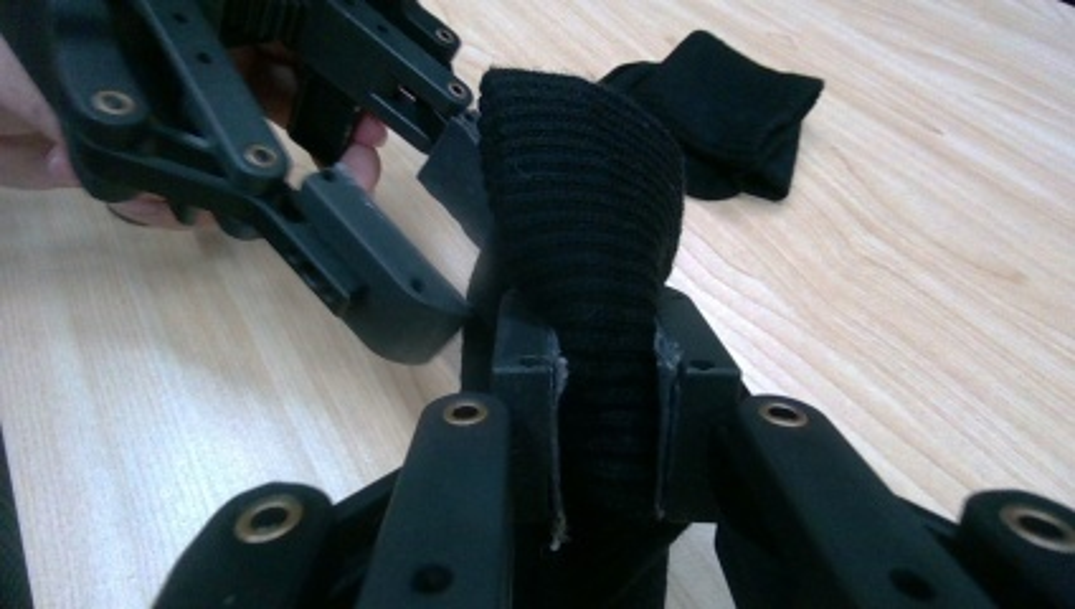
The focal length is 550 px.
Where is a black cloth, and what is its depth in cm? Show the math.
Pixel: (733, 107)
Edge pixels: (610, 76), (795, 154)
Size in pixels = sqrt((795 - 610)^2 + (154 - 76)^2) = 201 px
Actual size ≈ 9.7 cm
Distance from the camera = focal length * actual size / size in pixels = 550 * 9.7 / 201 = 26.5 cm
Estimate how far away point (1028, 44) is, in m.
0.329
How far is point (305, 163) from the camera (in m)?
0.254
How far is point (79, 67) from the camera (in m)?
0.116
